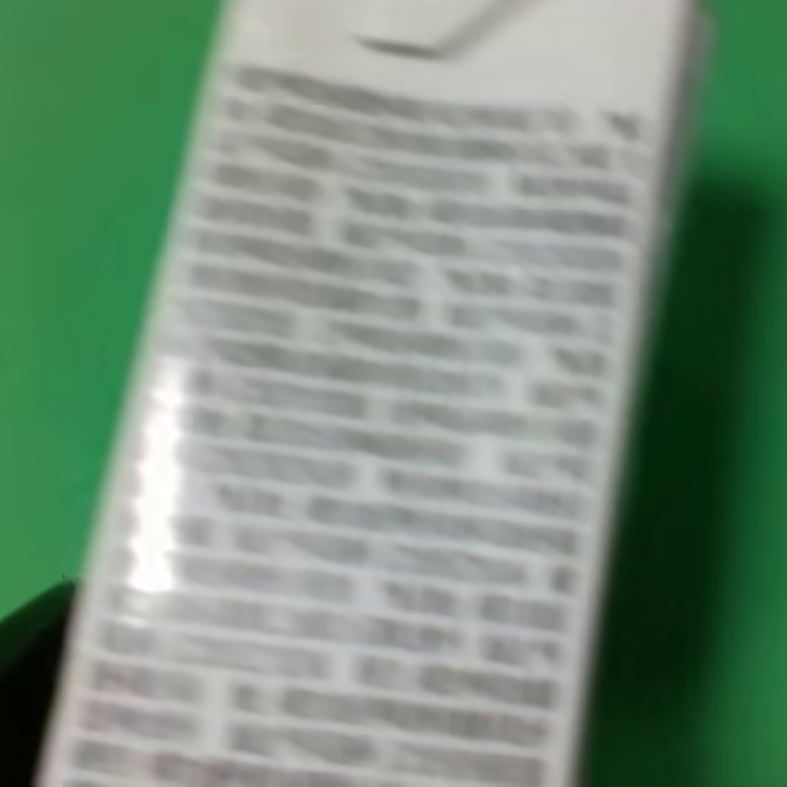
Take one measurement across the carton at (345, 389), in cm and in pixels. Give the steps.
Real size ≈ 4.0 cm
Endpoints: (139, 354), (624, 437)
Apparent size = √((624 − 139)² + (437 − 354)²) = 492 px
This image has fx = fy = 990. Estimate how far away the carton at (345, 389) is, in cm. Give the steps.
Distance from the camera = focal length × real size ÷ apparent size = 990 × 4.0 ÷ 492 = 8.0 cm
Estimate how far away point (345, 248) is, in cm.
8.3
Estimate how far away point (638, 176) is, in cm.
8.5
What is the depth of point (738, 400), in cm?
14.2
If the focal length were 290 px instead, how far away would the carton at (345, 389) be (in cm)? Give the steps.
Distance from the camera = focal length × real size ÷ apparent size = 290 × 4.0 ÷ 492 = 2.4 cm
